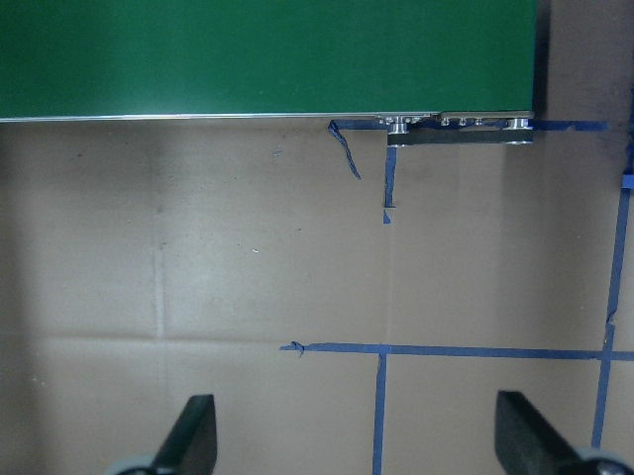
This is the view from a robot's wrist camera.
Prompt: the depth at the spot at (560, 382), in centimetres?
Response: 49.8 centimetres

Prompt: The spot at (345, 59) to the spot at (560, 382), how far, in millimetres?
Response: 405 millimetres

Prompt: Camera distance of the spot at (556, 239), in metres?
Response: 0.478 metres

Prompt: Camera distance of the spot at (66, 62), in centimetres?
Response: 40.8 centimetres

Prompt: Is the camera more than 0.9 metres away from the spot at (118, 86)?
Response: no

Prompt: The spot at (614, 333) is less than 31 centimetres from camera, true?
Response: no

